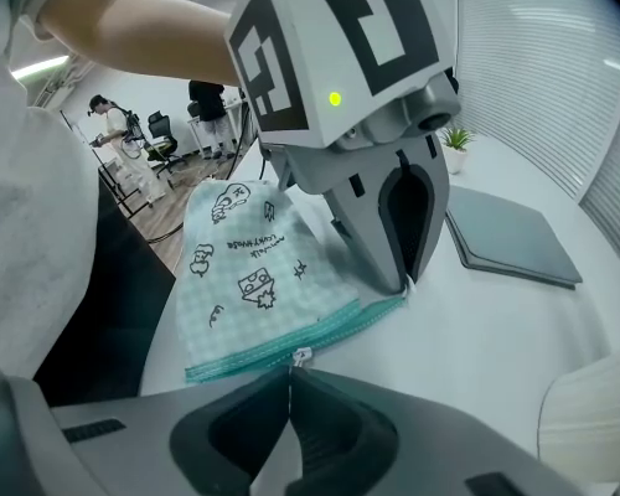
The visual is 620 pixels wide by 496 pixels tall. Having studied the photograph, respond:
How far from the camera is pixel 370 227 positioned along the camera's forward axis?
11.4 centimetres

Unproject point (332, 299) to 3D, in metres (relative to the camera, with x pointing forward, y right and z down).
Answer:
(0.126, 0.016, 0.036)

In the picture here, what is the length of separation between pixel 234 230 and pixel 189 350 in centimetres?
9.4

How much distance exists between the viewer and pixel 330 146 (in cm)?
9.1

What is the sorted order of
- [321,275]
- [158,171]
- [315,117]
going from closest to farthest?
[315,117] → [321,275] → [158,171]

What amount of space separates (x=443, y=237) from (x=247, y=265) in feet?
0.672

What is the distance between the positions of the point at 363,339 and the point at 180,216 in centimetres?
195.3

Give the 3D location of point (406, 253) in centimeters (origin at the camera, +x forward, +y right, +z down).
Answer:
(14.0, 7.6, 0.3)

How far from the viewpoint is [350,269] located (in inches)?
6.63

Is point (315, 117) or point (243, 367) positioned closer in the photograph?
point (315, 117)

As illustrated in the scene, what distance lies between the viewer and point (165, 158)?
215.0 centimetres

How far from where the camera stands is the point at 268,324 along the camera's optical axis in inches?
4.59

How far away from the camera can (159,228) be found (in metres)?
1.479

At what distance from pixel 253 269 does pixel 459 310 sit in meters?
0.171

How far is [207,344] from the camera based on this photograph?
0.104 meters

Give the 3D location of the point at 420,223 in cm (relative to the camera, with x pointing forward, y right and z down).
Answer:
(12.8, 8.1, -1.9)

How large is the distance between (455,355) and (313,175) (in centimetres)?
15.7

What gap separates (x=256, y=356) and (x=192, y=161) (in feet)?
11.366

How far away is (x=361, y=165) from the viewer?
9.9 cm

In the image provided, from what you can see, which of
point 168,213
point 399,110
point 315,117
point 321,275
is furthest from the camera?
point 168,213

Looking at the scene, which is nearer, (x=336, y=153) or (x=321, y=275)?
(x=336, y=153)

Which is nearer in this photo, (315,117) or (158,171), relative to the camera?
(315,117)

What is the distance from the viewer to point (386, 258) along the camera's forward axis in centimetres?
12.5
